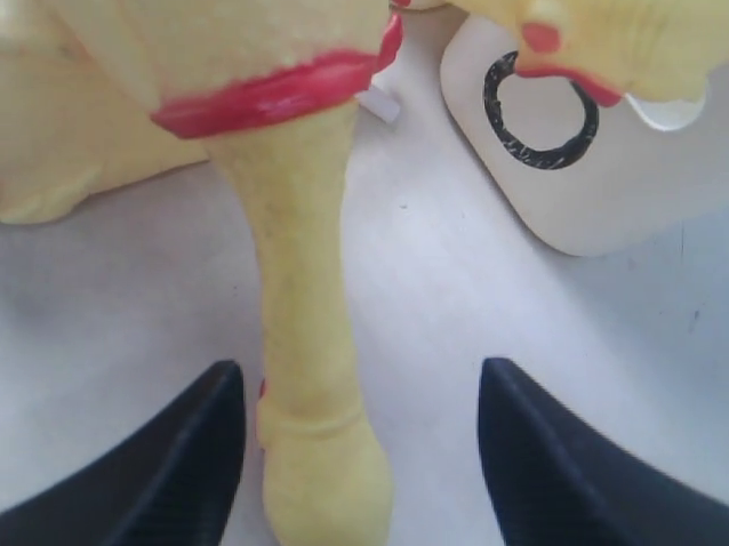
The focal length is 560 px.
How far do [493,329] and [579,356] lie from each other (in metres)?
0.056

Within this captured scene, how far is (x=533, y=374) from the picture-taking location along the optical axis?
0.916 ft

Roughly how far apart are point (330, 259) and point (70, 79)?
93 millimetres

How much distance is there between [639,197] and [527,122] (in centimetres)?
6.2

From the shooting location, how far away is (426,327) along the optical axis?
0.260 meters

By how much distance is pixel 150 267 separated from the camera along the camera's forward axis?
211 millimetres

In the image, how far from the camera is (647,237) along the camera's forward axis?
298mm

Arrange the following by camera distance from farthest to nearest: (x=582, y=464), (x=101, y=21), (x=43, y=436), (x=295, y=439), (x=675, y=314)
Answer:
(x=675, y=314)
(x=43, y=436)
(x=295, y=439)
(x=101, y=21)
(x=582, y=464)

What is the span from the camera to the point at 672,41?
0.147 metres

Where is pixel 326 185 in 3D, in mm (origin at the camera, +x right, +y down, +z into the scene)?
(-9, -20, 128)

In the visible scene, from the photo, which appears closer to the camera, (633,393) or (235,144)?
(235,144)

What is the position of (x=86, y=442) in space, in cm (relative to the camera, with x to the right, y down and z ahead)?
(-8.8, 5.4, 18.2)

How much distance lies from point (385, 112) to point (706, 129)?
0.485 feet

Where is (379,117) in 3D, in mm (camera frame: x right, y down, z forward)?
(8, -83, 296)

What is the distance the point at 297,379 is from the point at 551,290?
19.9cm

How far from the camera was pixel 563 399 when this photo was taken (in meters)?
0.282

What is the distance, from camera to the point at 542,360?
0.285 metres

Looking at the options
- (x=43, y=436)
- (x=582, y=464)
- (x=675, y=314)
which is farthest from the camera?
(x=675, y=314)

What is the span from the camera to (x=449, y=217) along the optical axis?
0.293 m

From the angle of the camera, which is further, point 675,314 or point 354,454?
point 675,314

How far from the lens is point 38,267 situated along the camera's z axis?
19.4 cm

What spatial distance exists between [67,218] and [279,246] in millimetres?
114

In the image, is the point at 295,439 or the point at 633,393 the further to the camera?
the point at 633,393
